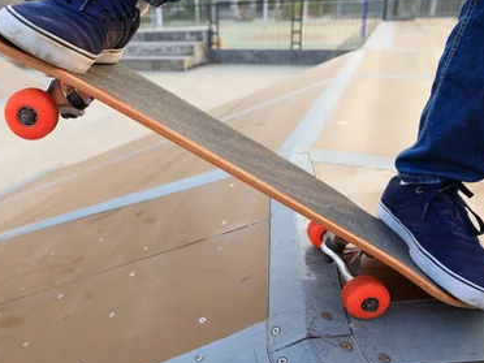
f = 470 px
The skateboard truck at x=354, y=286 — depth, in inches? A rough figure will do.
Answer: The camera is 21 inches from the skateboard truck at x=354, y=286.
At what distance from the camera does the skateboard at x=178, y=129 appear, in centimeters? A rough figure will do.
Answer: Approximately 57 centimeters.
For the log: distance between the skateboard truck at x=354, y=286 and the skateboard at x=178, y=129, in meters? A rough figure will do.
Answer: The distance is about 0.27 meters.
